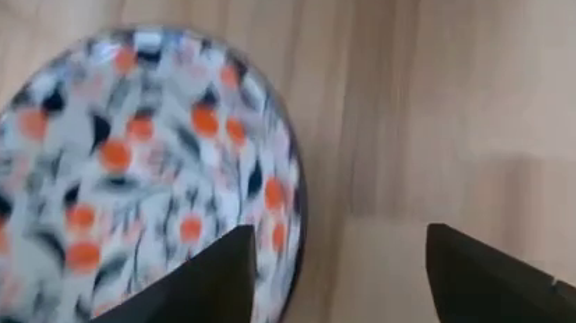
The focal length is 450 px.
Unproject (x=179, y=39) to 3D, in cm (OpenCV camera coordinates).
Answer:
(-3.3, -3.7, 14.0)

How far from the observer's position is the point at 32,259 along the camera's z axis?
0.17 meters

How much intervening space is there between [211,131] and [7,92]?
0.450 feet

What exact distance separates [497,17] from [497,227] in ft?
0.26

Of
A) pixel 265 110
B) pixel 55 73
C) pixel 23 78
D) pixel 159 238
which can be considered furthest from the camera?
pixel 23 78

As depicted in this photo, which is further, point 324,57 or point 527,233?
point 324,57

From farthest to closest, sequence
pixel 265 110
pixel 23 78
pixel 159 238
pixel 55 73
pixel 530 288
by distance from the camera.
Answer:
pixel 23 78 > pixel 159 238 > pixel 55 73 > pixel 265 110 > pixel 530 288

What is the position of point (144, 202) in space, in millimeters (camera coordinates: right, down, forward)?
(-59, 17, 187)

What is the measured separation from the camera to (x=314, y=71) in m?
0.19

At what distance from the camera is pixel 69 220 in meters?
0.18

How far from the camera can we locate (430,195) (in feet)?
0.52

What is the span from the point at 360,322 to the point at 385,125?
0.07m

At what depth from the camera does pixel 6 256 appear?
16.0 centimetres

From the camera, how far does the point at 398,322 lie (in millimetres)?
153

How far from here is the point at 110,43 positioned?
0.492 feet

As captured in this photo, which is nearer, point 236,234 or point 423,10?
point 236,234

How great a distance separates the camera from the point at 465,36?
0.554 ft

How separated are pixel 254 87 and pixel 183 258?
0.272ft

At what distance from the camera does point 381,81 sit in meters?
0.17

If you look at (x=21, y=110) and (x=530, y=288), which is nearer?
(x=530, y=288)

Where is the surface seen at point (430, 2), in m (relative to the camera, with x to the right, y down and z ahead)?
(0.056, -0.063, 0.177)

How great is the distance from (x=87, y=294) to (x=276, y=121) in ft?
0.35

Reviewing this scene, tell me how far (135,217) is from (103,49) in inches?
2.73
